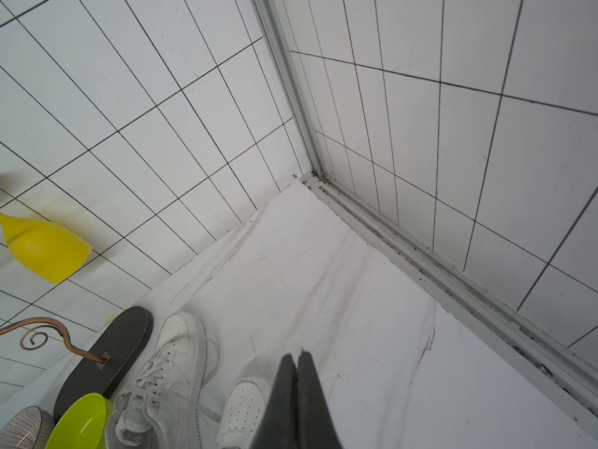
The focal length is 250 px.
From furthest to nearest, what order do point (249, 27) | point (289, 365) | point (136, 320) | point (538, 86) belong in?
point (136, 320) > point (249, 27) > point (538, 86) > point (289, 365)

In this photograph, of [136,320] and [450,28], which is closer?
[450,28]

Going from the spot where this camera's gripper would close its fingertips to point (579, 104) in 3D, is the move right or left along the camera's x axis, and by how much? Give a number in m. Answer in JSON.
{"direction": "right", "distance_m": 0.200}

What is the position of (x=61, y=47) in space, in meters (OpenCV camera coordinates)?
(-0.346, -0.241, 0.362)

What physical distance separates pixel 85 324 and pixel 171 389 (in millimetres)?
364

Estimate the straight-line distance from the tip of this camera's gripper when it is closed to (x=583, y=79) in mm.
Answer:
251

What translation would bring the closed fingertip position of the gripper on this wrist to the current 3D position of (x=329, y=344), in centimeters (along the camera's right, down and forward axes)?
(4.8, 12.3, 29.7)

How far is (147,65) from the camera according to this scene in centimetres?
41.9

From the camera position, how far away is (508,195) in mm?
269

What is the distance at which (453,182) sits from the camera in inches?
12.72

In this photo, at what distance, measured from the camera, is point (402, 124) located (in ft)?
1.120

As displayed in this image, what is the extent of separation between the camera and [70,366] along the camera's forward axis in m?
0.561

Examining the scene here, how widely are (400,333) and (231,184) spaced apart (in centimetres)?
44.3

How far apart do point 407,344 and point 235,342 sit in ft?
0.938

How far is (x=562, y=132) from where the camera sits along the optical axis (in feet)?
0.649

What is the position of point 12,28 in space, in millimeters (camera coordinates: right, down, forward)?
(-385, -245, 332)

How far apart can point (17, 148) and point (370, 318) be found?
602 millimetres

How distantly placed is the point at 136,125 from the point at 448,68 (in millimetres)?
481

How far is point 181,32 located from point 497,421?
672mm

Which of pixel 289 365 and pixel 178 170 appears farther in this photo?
pixel 178 170

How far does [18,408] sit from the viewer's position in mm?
540

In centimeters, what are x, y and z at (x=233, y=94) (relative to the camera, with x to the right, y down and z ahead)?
(-13.1, -24.3, 50.3)

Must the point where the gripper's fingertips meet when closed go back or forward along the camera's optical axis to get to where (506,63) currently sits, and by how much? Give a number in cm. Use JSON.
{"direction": "forward", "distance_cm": 10.7}

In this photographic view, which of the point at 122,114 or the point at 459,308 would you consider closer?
the point at 459,308

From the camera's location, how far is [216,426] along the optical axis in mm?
377

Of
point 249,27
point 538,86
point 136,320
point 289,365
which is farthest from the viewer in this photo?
point 136,320

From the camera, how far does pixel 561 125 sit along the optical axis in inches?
7.71
